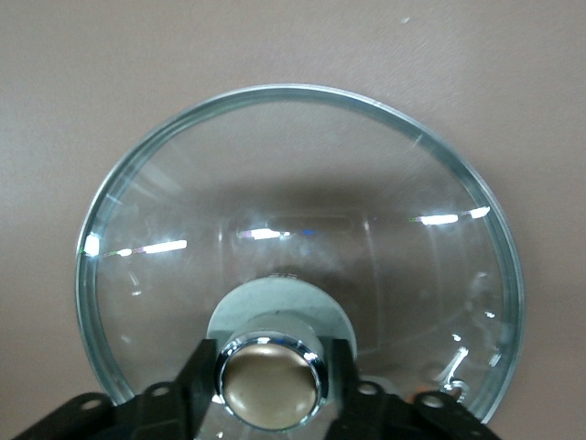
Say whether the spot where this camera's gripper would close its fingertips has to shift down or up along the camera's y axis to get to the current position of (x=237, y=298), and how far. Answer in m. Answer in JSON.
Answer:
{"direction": "up", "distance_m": 0.030}

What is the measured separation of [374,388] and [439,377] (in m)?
0.093

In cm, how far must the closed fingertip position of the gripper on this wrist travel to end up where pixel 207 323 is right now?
5.4

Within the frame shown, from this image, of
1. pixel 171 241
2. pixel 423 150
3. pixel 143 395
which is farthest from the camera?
pixel 171 241

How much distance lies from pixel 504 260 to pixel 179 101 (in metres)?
0.183

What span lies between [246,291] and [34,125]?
6.05 inches

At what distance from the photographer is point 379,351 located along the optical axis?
0.631 feet

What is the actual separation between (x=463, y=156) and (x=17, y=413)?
314 millimetres

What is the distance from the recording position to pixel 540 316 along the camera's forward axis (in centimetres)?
18.3

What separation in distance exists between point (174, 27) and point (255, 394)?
173 mm

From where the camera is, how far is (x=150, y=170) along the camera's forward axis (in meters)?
0.185

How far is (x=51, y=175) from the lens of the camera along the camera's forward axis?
0.197m

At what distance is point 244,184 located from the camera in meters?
0.181

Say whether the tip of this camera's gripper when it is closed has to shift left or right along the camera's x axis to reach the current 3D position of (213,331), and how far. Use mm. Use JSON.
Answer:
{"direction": "left", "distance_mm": 25}

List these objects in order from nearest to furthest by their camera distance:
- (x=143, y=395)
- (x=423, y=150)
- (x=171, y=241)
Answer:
1. (x=143, y=395)
2. (x=423, y=150)
3. (x=171, y=241)

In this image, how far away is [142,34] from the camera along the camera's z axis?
0.582ft

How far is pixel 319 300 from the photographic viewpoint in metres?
0.151

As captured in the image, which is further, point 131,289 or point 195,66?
point 131,289

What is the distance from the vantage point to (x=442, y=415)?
100mm

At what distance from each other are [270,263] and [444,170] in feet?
0.325

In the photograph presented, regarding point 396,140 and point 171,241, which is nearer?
point 396,140

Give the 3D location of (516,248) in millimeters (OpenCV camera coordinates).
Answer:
(109, 12, 174)

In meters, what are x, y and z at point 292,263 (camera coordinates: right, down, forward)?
(-0.002, 0.021, 0.187)

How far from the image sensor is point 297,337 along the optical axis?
130 mm

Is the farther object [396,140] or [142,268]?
[142,268]

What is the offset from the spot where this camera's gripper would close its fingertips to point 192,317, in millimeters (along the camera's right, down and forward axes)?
(-48, -9, 36)

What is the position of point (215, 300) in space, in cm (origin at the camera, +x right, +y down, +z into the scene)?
(-4.4, 4.2, 19.6)
